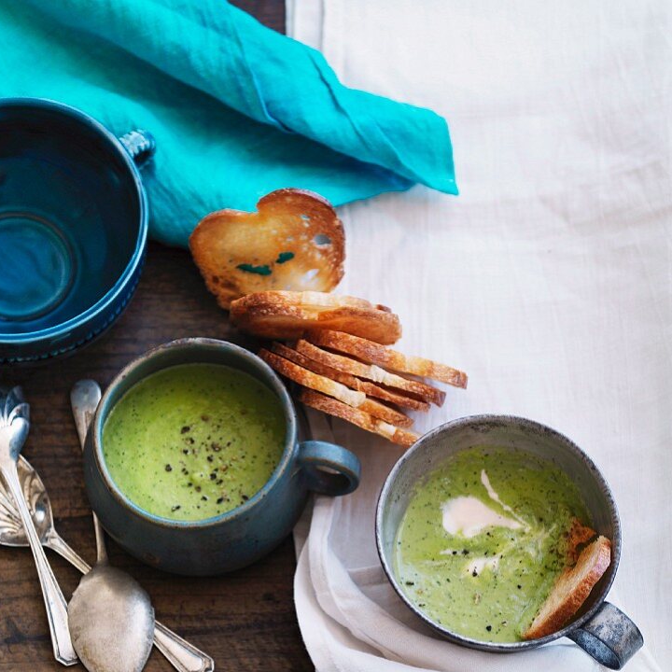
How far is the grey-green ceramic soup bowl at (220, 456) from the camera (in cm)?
81.3
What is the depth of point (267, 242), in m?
0.848
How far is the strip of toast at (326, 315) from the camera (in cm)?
82.0
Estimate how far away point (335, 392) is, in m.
0.821
